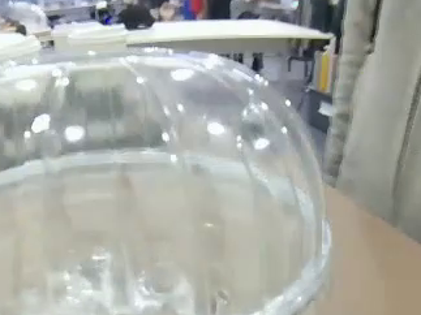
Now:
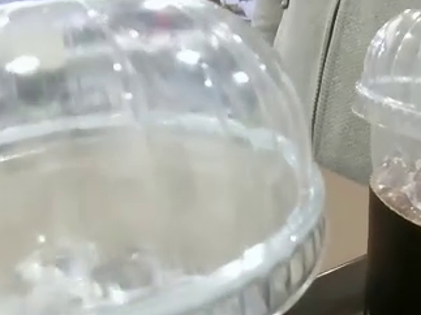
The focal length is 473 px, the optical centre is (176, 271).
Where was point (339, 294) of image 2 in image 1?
out of view
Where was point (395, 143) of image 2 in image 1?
out of view
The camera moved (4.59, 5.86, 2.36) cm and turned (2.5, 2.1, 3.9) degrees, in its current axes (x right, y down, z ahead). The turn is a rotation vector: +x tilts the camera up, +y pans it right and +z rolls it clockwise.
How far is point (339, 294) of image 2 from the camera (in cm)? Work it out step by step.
In image 1: out of view, so can't triangulate
Depth by eye ≈ 27.4 cm
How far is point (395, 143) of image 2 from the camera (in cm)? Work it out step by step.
In image 1: out of view, so can't triangulate
Depth by eye ≈ 13.3 cm
